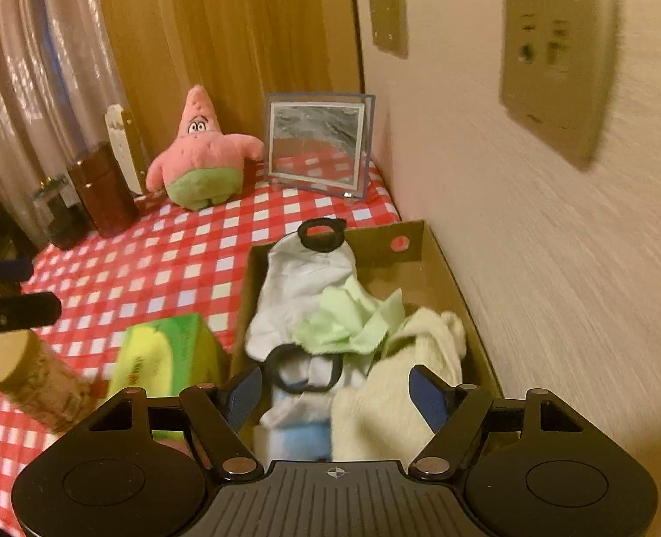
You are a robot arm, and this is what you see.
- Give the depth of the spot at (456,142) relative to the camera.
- ~26.1 cm
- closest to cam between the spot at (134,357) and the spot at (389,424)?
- the spot at (389,424)
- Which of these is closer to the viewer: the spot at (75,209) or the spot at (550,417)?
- the spot at (550,417)
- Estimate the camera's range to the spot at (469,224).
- ~26.9 cm
